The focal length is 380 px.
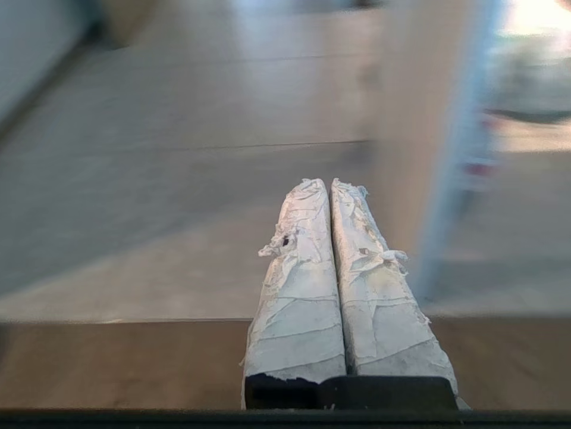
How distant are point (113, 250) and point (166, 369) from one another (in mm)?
369

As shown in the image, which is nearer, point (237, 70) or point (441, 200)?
point (441, 200)

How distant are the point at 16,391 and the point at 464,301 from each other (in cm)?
94.5

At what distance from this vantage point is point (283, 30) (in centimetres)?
187.1

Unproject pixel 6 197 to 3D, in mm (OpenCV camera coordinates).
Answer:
(-838, -51, 1157)

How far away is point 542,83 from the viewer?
1.19 meters

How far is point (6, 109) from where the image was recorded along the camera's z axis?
138.4cm

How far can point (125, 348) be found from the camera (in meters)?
0.81

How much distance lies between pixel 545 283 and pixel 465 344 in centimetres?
26.0

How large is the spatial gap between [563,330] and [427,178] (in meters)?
0.49

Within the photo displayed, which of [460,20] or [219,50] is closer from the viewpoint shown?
[460,20]

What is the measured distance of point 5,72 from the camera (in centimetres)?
138.6

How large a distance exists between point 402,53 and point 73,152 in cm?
109.3

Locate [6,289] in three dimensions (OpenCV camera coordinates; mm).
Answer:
(-676, 181, 931)

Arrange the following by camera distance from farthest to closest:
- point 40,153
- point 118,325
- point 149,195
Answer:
point 40,153 → point 149,195 → point 118,325

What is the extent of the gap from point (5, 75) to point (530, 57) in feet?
5.83

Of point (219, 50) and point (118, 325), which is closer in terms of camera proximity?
point (118, 325)

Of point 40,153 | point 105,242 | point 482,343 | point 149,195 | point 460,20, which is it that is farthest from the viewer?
point 40,153

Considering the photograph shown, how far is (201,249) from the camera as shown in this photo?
3.202ft

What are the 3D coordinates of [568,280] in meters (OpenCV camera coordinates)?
(0.643, 0.151, 0.851)

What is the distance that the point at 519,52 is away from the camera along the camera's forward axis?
1.17 meters

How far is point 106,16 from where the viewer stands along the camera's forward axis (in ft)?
5.73

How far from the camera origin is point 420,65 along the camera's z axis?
0.61 m
